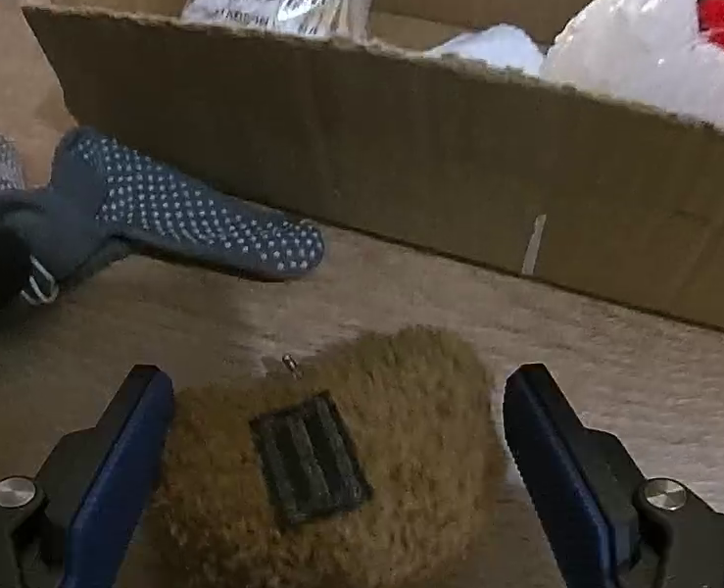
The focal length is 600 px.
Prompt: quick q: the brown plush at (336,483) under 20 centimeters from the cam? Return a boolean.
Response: true

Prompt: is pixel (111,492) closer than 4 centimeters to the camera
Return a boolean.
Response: false

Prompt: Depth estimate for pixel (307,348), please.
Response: 15.0 centimeters

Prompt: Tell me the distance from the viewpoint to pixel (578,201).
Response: 12.1 centimeters

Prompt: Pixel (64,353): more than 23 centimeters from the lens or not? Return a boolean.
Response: false

